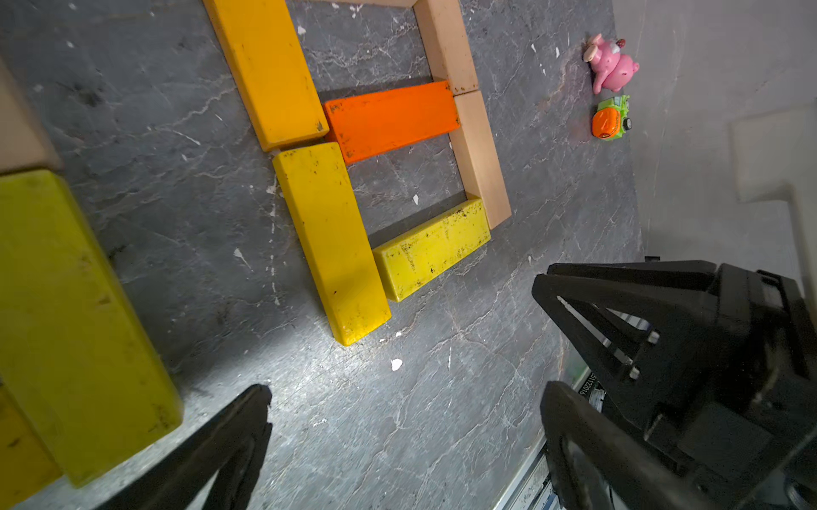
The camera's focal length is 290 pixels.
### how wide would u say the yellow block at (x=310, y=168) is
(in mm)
31 mm

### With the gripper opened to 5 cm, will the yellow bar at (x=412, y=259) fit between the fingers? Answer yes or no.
yes

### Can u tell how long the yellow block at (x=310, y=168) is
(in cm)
8.9 cm

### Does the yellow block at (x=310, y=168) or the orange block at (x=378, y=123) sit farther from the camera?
the orange block

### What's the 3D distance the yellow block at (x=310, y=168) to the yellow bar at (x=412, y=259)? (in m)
0.071 m

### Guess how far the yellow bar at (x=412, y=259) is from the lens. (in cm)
16.5 cm

